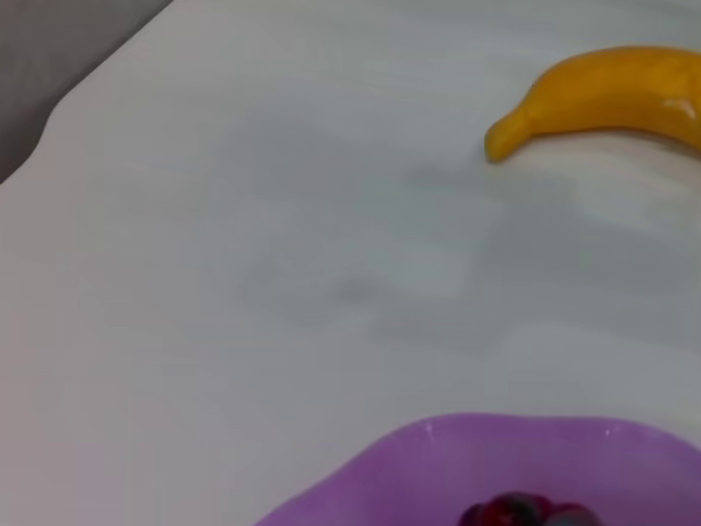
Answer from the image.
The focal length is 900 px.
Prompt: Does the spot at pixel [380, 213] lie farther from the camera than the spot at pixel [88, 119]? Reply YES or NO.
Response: NO

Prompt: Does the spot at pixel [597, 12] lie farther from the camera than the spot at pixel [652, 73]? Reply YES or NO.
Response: YES

